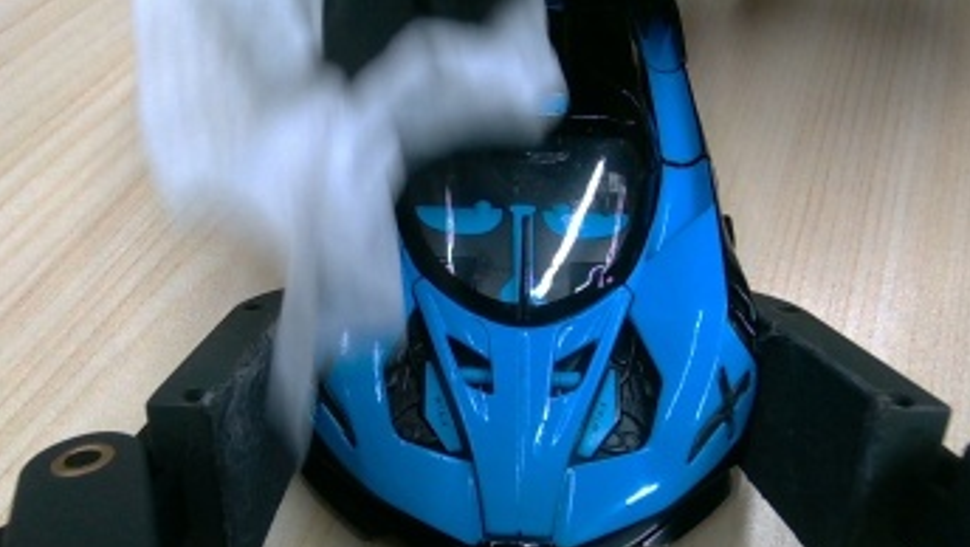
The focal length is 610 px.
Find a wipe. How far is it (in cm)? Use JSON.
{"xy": [283, 142], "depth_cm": 9.2}
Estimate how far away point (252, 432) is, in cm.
7.0
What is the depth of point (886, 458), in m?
0.062
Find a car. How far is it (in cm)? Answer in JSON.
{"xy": [528, 432], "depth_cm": 7.7}
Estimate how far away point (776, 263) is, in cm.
12.2
